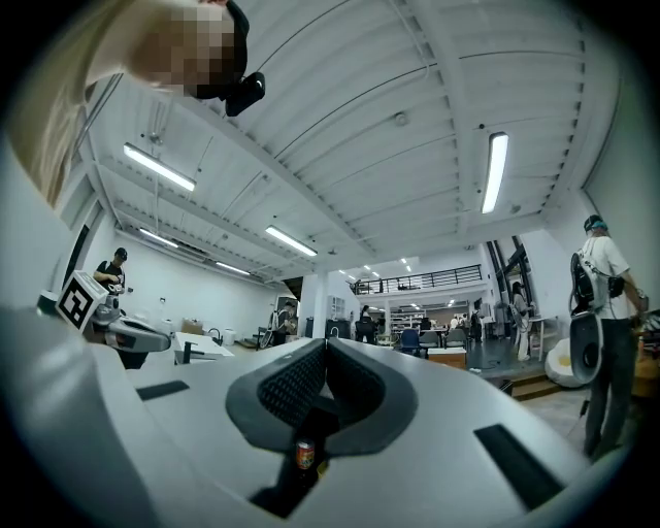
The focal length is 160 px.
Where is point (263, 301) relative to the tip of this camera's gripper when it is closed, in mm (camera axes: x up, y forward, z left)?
(-1576, 5478, 2493)

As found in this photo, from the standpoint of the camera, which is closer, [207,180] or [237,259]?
[207,180]

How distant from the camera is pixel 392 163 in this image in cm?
155.4

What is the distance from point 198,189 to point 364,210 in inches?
108.95

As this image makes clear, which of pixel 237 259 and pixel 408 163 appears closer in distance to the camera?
pixel 408 163

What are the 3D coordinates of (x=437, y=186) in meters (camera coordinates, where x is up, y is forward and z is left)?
(0.985, 1.725, -1.468)

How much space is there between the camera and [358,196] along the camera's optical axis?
210.2 cm

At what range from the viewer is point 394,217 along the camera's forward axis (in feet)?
8.000

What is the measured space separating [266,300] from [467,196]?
6.422 meters

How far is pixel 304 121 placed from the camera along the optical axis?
118.9 cm

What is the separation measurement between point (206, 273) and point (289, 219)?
392.8 centimetres

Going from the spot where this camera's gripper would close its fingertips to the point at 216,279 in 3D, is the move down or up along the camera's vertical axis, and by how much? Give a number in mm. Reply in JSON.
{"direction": "down", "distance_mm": 654}

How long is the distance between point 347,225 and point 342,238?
49.9 cm

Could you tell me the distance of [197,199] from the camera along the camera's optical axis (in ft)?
7.223

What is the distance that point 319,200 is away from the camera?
2.140m

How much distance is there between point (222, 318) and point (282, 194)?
4.785 meters

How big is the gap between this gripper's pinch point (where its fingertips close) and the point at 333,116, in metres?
1.718

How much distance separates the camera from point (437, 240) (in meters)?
2.834

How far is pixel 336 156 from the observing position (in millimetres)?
1550

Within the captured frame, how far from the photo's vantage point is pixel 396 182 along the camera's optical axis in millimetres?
1797

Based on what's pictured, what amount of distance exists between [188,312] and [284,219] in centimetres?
449.6

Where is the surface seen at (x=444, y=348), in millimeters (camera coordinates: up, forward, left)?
(-1529, 2082, -1997)

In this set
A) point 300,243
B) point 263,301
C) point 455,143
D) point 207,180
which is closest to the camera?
point 455,143

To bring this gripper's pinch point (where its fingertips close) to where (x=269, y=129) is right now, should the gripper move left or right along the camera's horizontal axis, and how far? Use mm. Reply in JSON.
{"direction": "left", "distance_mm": 596}

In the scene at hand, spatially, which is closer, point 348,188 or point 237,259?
point 348,188

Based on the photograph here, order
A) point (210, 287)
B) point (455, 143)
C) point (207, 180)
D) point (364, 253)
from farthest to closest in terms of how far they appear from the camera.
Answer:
point (210, 287) → point (364, 253) → point (207, 180) → point (455, 143)

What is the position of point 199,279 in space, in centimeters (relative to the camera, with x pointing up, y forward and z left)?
(-67.9, 417.9, 420.6)
